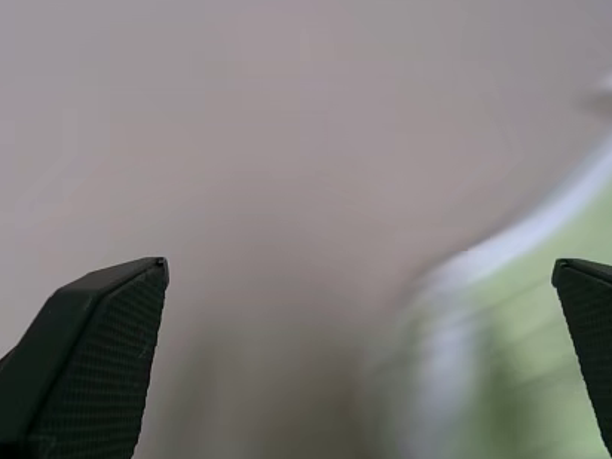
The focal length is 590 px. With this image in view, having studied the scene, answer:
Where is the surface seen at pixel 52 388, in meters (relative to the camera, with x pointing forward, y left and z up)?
(0.062, 0.027, -0.017)

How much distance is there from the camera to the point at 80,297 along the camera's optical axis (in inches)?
2.96

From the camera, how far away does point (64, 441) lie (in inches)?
2.53

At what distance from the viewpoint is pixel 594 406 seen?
9.3 centimetres

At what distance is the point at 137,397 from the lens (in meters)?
0.089

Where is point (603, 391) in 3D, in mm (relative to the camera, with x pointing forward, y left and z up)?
(90, -46, -25)

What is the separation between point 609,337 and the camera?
88mm

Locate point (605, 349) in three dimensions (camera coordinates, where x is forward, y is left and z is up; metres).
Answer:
(0.090, -0.046, -0.019)

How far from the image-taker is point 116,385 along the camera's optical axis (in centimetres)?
7.9

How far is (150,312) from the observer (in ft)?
0.313

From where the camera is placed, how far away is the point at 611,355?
0.287ft

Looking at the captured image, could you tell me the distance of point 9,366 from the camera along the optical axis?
65mm
